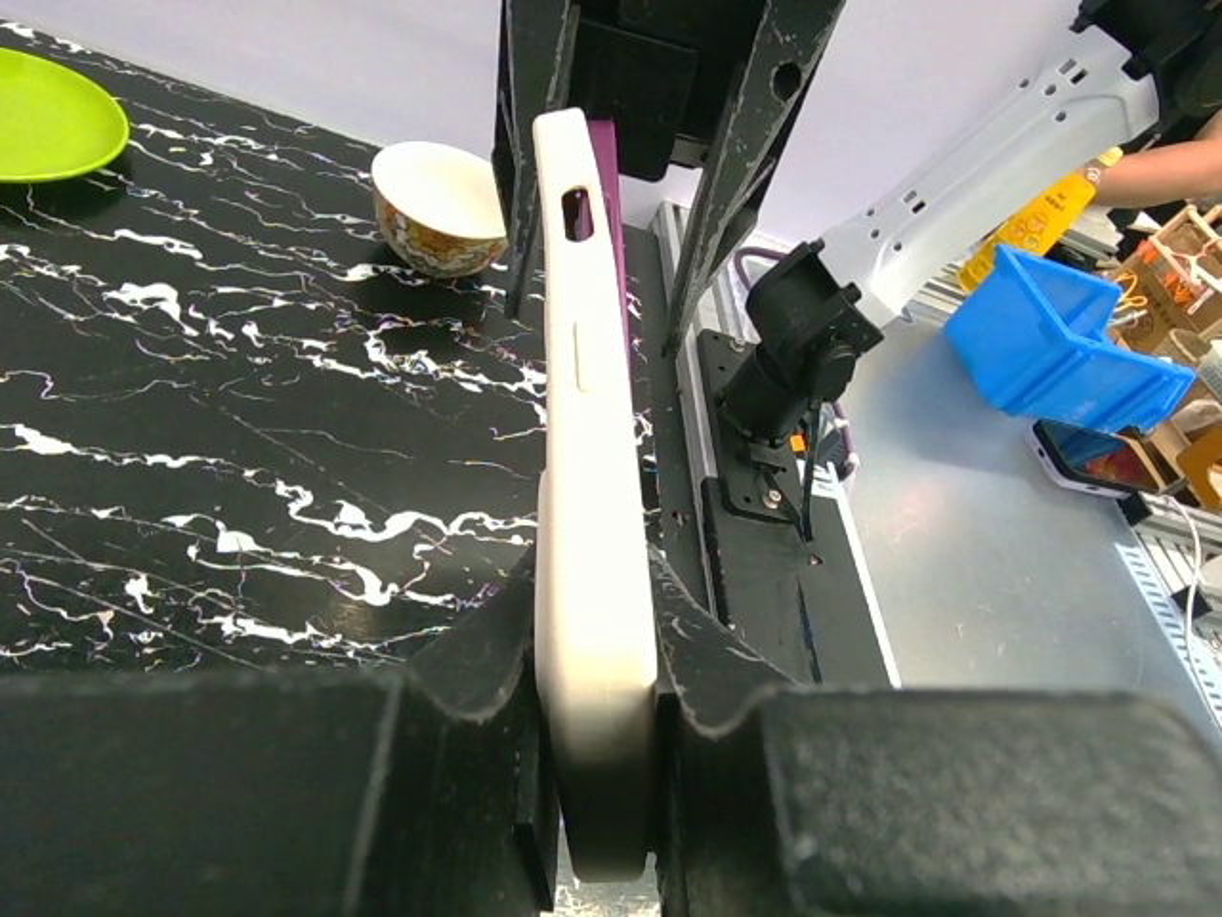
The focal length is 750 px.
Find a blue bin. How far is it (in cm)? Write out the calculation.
Location: (1028, 335)
Edges: (957, 311), (1184, 391)
Size in pixels = √((1184 − 957)² + (391 − 311)²) = 241 px
True size ≈ 26.1 cm
Distance = focal length × true size ÷ size in pixels = 750 × 26.1 ÷ 241 = 81.2 cm
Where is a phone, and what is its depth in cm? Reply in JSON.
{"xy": [1083, 459], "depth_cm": 77.8}
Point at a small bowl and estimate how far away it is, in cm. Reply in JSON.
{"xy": [434, 191], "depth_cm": 58.1}
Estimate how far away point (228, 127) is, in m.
0.60
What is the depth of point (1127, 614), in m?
0.67
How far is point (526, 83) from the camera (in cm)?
20.2
